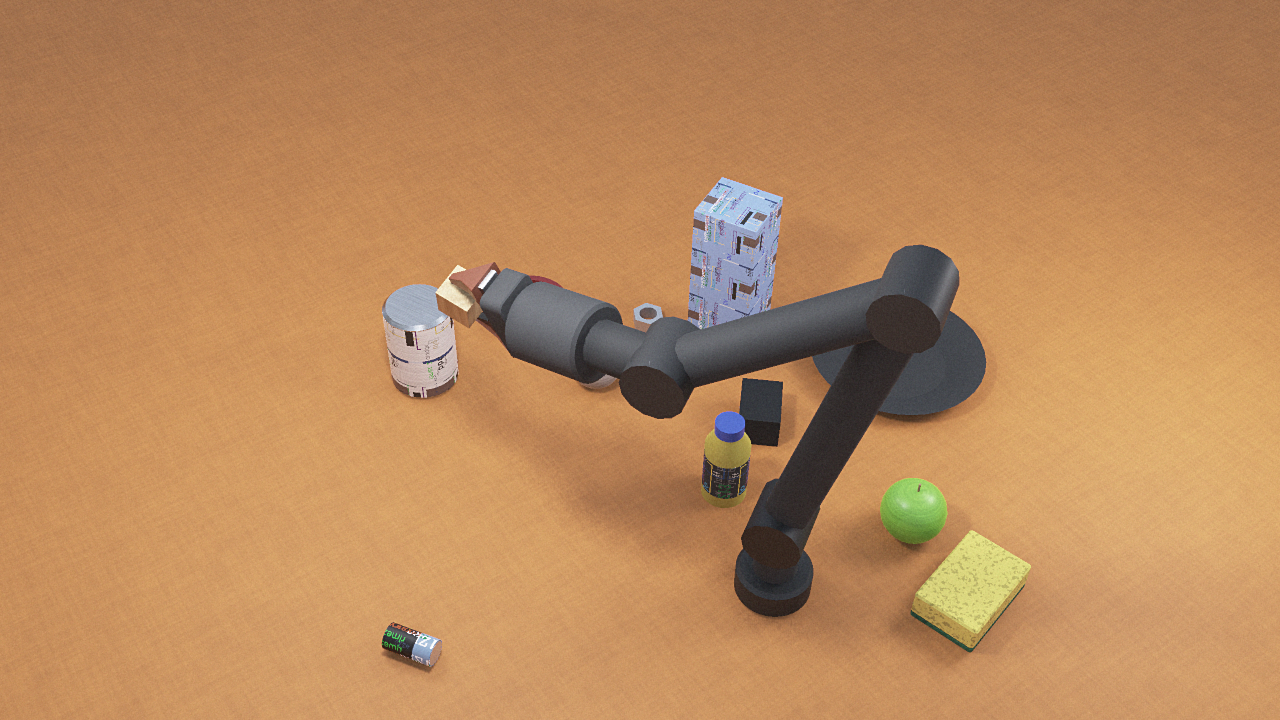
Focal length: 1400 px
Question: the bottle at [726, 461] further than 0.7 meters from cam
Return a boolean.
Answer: true

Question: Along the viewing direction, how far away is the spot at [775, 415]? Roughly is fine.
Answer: approximately 1.5 meters

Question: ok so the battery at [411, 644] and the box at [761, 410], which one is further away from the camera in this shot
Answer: the box

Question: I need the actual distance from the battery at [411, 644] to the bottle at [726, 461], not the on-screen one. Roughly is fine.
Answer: approximately 0.4 meters

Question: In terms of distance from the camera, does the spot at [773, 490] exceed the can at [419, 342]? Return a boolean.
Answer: false

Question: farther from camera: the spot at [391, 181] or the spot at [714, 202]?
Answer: the spot at [391, 181]

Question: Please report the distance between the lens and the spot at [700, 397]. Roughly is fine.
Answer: approximately 1.6 meters

